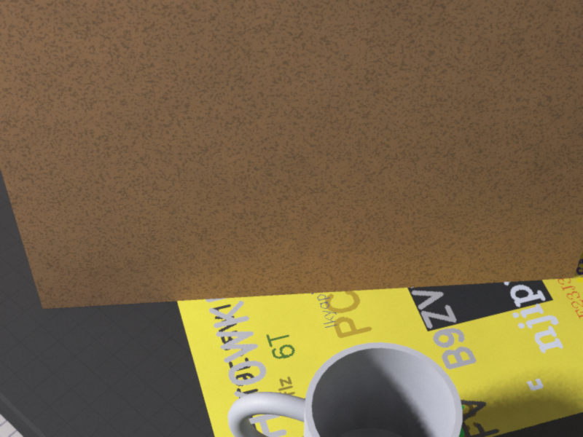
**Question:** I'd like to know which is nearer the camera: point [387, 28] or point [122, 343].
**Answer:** point [387, 28]

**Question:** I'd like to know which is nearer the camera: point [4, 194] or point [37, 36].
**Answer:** point [37, 36]

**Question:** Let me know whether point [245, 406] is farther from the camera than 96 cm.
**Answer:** No

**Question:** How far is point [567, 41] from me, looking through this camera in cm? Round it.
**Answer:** 46

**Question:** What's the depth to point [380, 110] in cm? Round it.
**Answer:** 48

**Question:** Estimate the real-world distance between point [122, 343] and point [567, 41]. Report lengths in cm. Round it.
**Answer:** 28

